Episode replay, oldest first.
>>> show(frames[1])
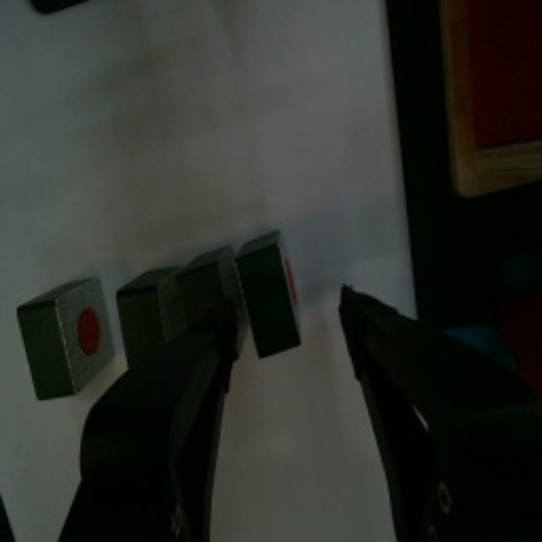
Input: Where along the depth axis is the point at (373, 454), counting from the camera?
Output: About 0.195 m
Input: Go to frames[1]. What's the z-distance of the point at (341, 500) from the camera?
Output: About 0.199 m
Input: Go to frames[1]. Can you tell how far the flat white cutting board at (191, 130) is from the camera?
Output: About 0.177 m
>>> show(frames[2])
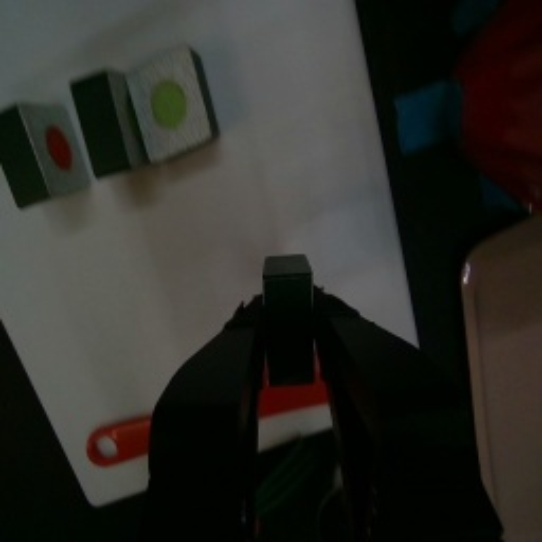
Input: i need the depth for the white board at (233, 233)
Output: About 0.208 m
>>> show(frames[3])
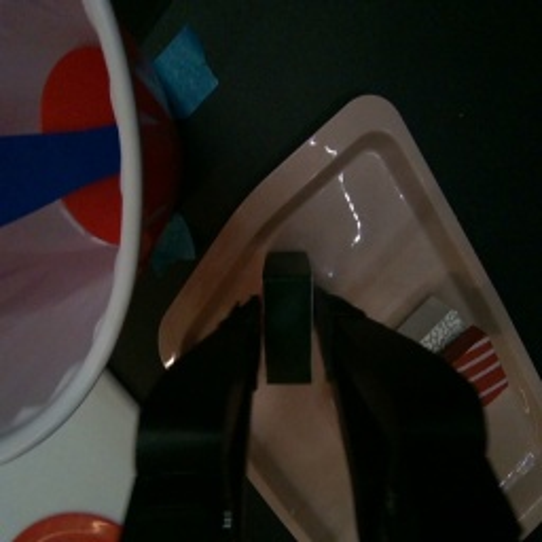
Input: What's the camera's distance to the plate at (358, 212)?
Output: About 0.166 m
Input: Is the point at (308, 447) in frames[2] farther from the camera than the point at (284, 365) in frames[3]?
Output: Yep
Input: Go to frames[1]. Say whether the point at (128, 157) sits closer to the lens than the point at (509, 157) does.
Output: Nope
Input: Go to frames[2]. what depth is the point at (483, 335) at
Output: About 0.219 m
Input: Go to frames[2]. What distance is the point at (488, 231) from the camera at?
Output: About 0.202 m
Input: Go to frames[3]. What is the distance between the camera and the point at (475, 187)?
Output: About 0.164 m
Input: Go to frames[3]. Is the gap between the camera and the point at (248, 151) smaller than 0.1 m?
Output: Nope
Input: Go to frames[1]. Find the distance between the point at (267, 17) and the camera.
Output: About 0.169 m
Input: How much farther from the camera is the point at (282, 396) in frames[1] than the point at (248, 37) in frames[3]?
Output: 0.041 m
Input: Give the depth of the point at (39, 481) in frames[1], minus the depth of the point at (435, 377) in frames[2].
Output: 0.131 m
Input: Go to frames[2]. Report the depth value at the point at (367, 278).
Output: About 0.210 m
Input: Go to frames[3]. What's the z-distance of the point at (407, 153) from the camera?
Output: About 0.151 m
